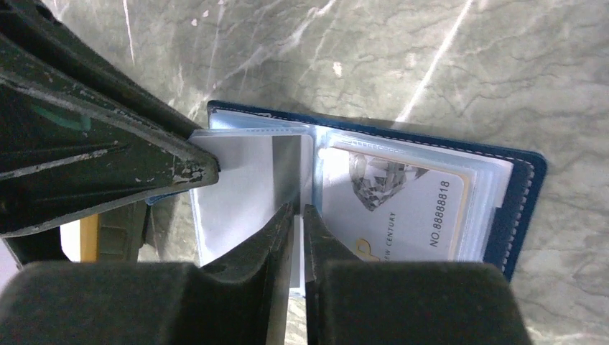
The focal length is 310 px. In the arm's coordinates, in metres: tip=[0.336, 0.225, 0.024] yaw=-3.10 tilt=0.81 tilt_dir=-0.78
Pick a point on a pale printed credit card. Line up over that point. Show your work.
Pale printed credit card: pixel (392, 201)
Spot straight below the gripper: (312, 202)
Offset right in the image: about 0.048 m
Offset up in the image: about 0.018 m
Image right, in the arm's axes = (cos(yaw), sin(yaw)) = (cos(-3.10), sin(-3.10)) = (-0.999, -0.042)
Image up, in the arm's axes = (-sin(yaw), cos(yaw)) = (0.042, -0.999)
Move = offset right * image right + offset up * image up = 0.048 * (-0.999, -0.042) + 0.018 * (0.042, -0.999) = (-0.047, -0.020) m
Goal = tip + move = (0.336, 0.225) + (-0.047, -0.020) = (0.289, 0.205) m
Distance to move = sqrt((-0.047)^2 + (-0.020)^2) = 0.051 m
Already lined up (within 0.02 m)? 0.051 >= 0.02, so no
